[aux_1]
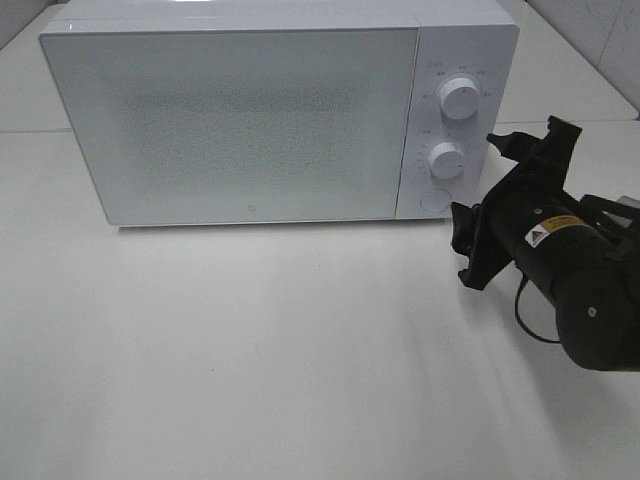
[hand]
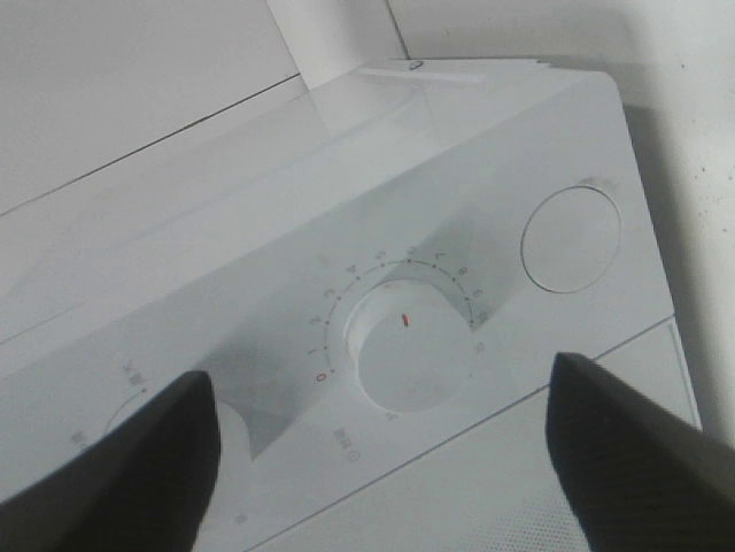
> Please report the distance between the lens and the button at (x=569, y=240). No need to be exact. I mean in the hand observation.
It's about 0.18 metres away.
